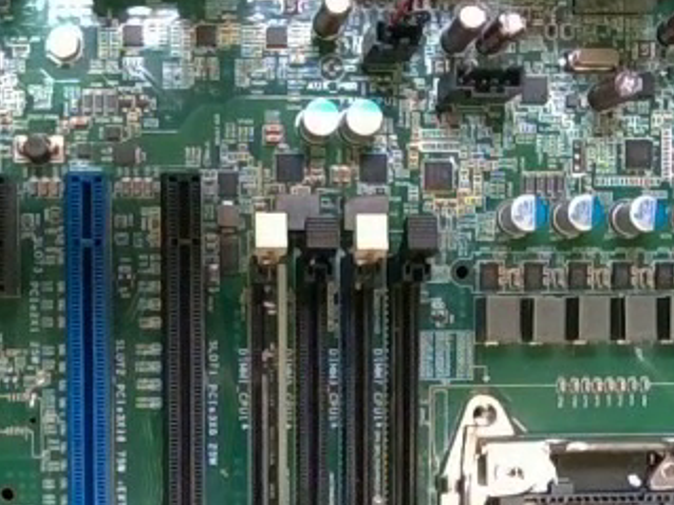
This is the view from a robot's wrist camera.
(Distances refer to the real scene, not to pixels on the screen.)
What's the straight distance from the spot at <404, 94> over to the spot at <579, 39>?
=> about 4.3 cm
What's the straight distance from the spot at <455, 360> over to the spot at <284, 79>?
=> about 7.5 cm
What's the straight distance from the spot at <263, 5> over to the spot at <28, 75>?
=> about 5.5 cm
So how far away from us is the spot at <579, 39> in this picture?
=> about 20.7 cm
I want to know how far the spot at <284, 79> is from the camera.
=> about 19.4 cm
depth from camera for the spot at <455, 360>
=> about 19.5 cm
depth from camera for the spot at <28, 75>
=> about 18.4 cm
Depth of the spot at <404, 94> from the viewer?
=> about 19.8 cm
